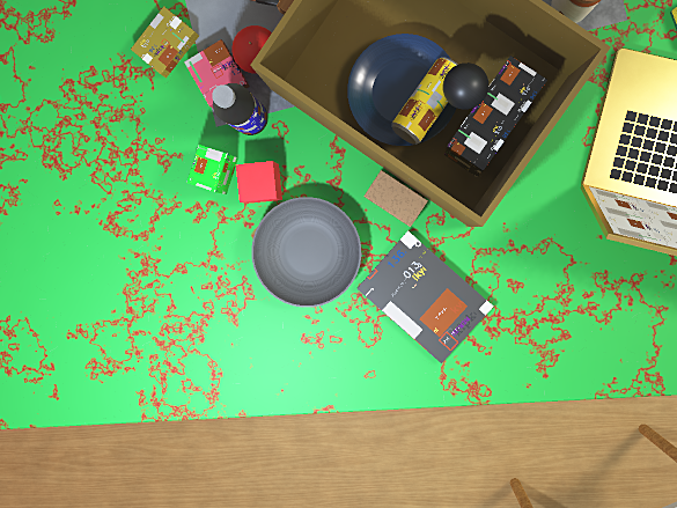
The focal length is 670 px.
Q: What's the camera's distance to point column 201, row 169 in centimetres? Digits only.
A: 104.8
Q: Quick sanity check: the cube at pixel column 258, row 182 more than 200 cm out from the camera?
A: No.
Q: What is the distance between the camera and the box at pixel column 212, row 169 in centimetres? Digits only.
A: 104.6
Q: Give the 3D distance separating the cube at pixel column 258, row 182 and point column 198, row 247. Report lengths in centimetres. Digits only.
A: 16.8
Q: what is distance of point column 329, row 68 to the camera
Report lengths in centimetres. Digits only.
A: 110.2
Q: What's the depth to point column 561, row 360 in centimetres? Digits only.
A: 109.7
